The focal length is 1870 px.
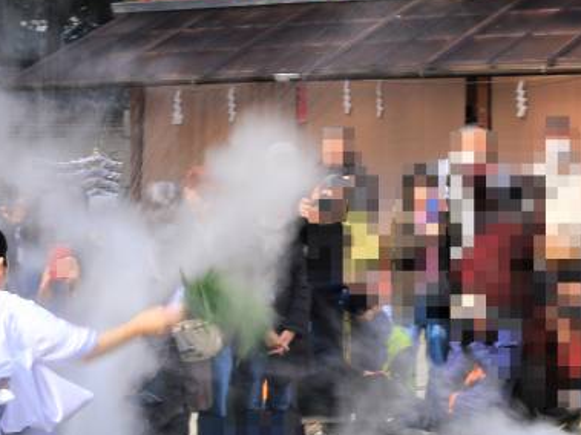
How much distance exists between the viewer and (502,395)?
10.5 meters

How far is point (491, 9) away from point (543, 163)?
764cm

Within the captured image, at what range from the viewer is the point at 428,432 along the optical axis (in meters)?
11.2

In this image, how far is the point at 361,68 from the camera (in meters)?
18.3

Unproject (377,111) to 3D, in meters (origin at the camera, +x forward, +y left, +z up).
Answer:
(18.92, -0.88, 1.08)

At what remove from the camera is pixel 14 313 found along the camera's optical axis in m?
6.23

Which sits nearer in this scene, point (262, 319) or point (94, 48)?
point (262, 319)

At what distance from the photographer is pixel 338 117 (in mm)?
19159

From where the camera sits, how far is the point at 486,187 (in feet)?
34.2

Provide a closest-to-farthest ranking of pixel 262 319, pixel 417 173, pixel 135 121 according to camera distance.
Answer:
pixel 262 319 < pixel 417 173 < pixel 135 121

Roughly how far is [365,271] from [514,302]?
2.94 feet

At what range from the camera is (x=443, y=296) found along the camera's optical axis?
10.8m

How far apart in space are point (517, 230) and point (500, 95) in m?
8.19

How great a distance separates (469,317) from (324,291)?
86cm

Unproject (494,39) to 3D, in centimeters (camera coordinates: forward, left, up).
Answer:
(1798, -196, 172)

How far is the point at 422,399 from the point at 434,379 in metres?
0.31

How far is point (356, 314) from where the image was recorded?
10.8 metres

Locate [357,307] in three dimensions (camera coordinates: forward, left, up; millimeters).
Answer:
(10804, -390, -518)

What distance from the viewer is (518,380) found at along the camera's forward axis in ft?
35.3

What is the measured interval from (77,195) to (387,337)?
266 cm

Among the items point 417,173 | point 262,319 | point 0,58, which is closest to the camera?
point 262,319

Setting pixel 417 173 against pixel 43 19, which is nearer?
pixel 417 173
